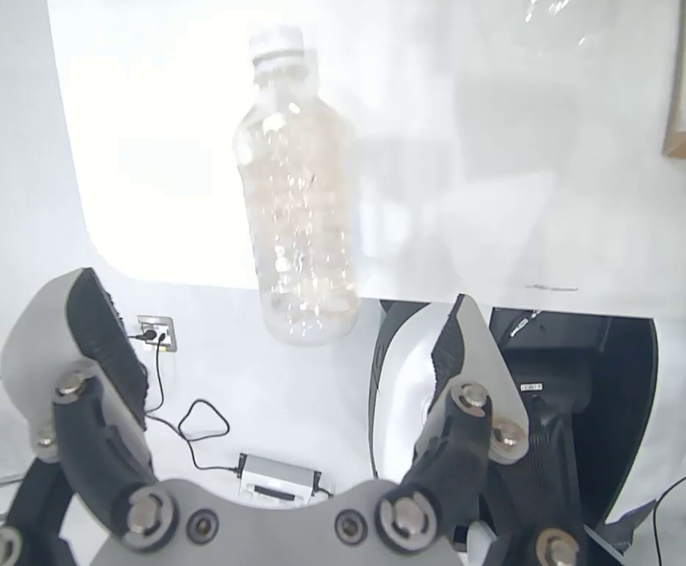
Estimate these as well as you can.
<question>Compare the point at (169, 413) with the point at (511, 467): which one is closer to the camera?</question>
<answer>The point at (511, 467).</answer>
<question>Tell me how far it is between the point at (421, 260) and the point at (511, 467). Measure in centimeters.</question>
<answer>19.1 centimeters.</answer>
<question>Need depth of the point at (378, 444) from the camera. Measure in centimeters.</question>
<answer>75.3 centimeters.</answer>
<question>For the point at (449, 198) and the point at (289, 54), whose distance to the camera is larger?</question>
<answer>The point at (449, 198).</answer>
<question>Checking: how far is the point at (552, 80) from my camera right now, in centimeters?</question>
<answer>22.3 centimeters.</answer>
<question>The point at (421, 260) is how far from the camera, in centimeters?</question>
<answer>26.4 centimeters.</answer>
